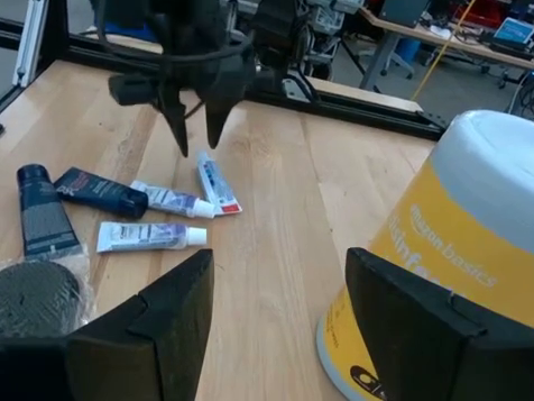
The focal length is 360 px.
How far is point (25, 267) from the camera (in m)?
0.293
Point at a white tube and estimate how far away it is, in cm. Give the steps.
Pixel: (121, 237)
Endpoints: (99, 237), (205, 237)
Apparent size = 205 - 99 = 106 px
Physical size ~ 9.9 cm
Depth = focal length * physical size / apparent size = 360 * 9.9 / 106 = 33.6 cm
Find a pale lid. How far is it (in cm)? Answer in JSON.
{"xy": [195, 233], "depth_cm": 35.5}
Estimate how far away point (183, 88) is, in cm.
37.8
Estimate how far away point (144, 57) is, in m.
0.627
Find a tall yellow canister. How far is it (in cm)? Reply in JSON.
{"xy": [490, 228], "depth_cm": 17.1}
